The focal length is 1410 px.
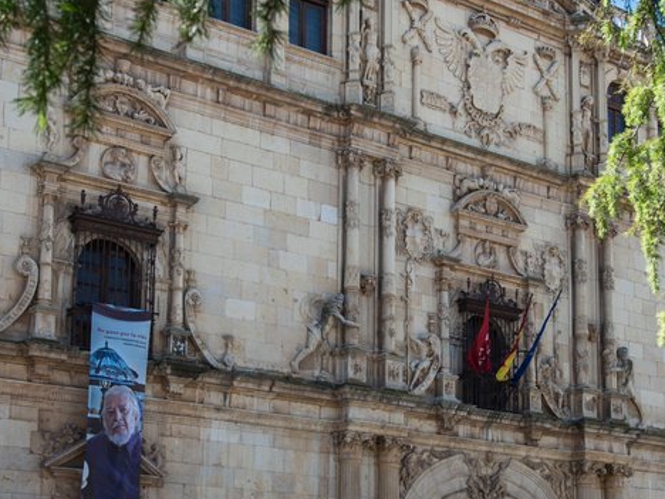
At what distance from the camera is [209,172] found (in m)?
22.6

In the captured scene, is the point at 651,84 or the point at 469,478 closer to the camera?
the point at 651,84

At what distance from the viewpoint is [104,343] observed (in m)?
20.1

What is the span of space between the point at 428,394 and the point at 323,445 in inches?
91.7

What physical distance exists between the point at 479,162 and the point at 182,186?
6.34 meters

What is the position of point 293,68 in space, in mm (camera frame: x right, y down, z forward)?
(-650, -3070, 24158)

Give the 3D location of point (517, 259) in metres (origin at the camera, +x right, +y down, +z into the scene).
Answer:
(3.47, 0.19, 26.15)

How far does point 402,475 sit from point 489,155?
6263 millimetres

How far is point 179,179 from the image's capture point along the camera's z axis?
72.6ft

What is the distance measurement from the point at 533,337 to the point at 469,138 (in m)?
3.88

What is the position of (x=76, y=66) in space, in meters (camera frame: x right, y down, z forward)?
(-0.96, -0.69, 5.42)

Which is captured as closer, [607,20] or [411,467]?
[607,20]

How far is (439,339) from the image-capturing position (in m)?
24.5

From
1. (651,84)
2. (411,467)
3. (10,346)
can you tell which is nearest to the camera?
(651,84)

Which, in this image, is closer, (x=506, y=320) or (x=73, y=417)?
(x=73, y=417)

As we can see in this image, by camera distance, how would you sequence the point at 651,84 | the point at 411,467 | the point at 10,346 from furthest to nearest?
the point at 411,467 → the point at 10,346 → the point at 651,84

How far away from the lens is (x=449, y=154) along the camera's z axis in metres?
25.6

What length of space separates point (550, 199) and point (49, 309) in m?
10.9

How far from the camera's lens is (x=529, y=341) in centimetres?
2581

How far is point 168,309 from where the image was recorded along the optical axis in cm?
2146

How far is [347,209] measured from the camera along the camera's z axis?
78.6 ft

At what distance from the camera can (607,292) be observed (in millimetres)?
27067

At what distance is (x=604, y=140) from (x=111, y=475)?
1313cm
